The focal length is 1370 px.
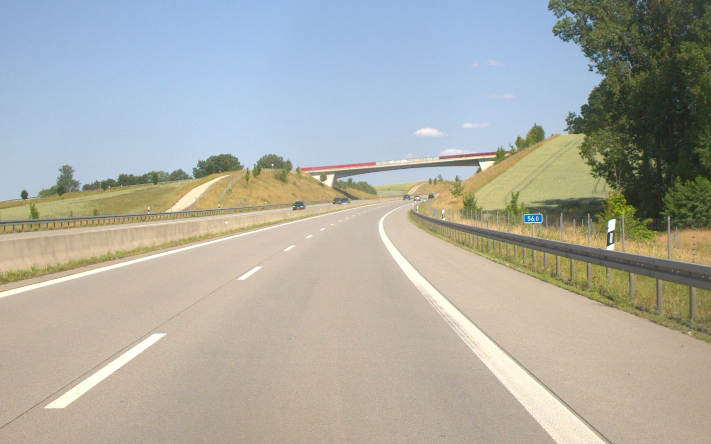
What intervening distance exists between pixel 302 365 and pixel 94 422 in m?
3.68

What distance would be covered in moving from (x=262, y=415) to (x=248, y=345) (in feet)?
16.2

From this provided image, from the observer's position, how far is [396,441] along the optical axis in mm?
8930

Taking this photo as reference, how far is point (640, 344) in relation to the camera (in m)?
15.2

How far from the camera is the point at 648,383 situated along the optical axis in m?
11.9

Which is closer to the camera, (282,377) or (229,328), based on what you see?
(282,377)

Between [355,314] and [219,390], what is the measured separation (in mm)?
8000

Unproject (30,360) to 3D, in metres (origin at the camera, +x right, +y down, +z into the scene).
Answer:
(-3.19, 1.34, 13.39)

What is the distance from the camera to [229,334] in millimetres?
16207

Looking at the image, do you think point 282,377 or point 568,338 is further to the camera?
point 568,338

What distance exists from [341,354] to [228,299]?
8140 millimetres

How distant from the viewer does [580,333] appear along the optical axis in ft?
54.5

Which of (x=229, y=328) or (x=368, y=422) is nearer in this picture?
(x=368, y=422)

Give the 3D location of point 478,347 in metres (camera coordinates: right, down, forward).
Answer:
(1.33, 1.35, 14.83)

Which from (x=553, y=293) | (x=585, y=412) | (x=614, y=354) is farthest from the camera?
(x=553, y=293)

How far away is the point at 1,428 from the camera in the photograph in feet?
30.6

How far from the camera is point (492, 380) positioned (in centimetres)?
1212

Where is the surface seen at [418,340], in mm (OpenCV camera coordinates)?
(714, 1343, 15526)

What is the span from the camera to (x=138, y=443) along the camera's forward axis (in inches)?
345

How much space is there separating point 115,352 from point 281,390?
3398 millimetres

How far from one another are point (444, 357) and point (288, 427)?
4667 mm

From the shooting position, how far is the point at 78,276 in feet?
93.0

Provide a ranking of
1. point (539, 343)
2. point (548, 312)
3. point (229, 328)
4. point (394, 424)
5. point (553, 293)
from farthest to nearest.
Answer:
point (553, 293)
point (548, 312)
point (229, 328)
point (539, 343)
point (394, 424)
